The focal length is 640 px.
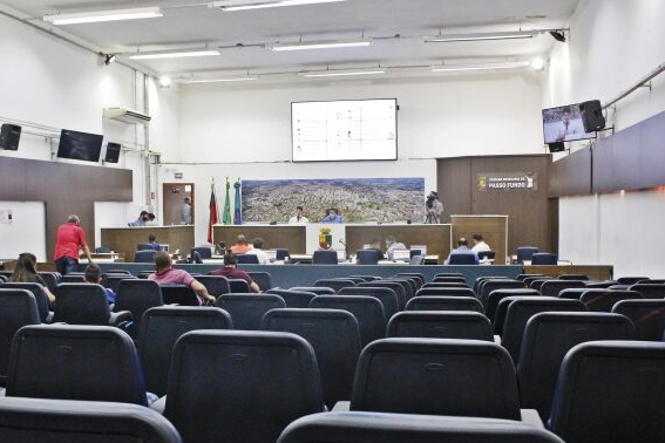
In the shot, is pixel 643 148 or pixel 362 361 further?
pixel 643 148

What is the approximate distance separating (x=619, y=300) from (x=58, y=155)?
13118 millimetres

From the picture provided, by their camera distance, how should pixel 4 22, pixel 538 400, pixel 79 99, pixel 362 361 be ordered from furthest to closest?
pixel 79 99 > pixel 4 22 > pixel 538 400 > pixel 362 361

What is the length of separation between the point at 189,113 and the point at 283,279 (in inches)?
474

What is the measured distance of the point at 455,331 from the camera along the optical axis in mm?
2967

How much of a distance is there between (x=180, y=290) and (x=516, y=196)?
15.5 meters

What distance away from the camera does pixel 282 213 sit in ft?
65.8

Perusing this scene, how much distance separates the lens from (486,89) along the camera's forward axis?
19.5m

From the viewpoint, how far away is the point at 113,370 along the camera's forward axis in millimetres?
2001

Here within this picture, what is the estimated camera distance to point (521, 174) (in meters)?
19.3

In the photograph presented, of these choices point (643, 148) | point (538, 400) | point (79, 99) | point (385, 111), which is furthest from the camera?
point (385, 111)

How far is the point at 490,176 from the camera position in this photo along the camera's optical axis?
765 inches

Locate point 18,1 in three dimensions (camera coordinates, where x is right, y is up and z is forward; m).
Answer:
(-6.36, 4.45, 12.65)

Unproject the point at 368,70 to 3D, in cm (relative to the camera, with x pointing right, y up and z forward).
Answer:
(107, 446, 1898)

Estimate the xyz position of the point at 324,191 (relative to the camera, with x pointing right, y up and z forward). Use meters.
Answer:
(-0.26, 0.93, 19.89)

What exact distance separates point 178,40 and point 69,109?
3.25m

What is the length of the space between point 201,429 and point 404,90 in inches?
738

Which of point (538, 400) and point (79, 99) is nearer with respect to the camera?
point (538, 400)

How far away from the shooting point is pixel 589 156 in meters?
12.8

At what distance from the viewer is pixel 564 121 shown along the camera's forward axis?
43.8 ft

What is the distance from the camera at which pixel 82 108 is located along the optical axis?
50.6ft

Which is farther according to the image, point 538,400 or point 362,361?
point 538,400

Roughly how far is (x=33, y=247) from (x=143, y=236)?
104 inches
